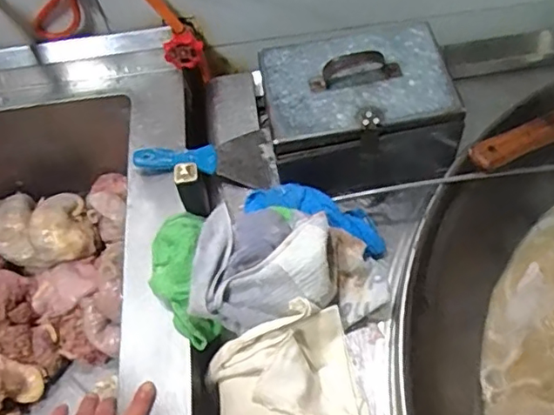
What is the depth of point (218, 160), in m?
0.791
